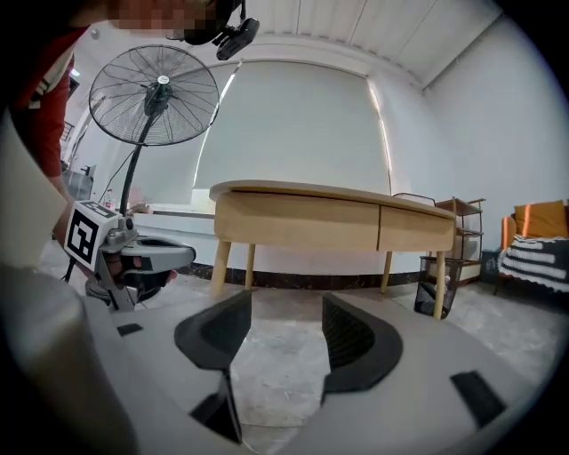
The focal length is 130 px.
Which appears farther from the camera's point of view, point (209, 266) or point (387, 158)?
point (387, 158)

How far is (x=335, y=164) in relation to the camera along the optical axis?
3.397ft

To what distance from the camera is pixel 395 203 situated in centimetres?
28.2

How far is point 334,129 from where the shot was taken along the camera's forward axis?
1.05 metres

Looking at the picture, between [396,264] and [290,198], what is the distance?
1.00 meters

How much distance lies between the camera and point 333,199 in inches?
11.62

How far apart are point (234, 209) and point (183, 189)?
105.8 cm

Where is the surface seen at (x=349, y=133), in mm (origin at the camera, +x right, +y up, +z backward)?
(597, 907, -1061)

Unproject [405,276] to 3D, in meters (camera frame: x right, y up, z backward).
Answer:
(0.917, -0.380, -0.802)

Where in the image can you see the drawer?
[416, 229]

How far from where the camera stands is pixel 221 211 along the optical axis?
0.960 ft

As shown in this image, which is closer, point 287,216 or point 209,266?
point 287,216

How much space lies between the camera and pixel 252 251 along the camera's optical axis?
0.68 meters

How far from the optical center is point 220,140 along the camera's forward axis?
3.213 feet

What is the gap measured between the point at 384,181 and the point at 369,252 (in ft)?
2.50

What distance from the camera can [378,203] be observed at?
290 mm

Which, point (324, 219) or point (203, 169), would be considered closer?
point (324, 219)

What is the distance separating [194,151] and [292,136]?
0.89m
